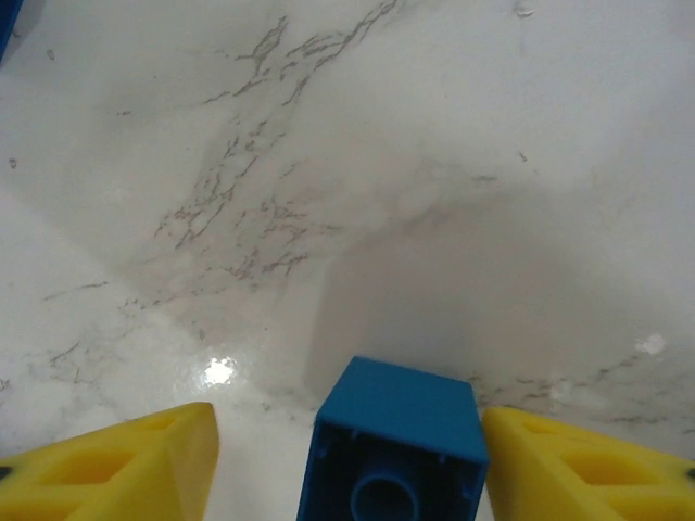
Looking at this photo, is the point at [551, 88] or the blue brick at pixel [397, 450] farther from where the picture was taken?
The point at [551, 88].
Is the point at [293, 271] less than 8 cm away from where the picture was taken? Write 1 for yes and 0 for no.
0
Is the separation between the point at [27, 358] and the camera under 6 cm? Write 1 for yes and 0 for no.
0
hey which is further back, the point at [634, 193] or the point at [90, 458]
The point at [634, 193].
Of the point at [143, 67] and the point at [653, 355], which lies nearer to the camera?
The point at [653, 355].
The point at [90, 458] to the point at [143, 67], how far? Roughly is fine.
11 cm.
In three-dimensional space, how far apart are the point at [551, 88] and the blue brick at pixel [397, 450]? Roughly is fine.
9 cm.
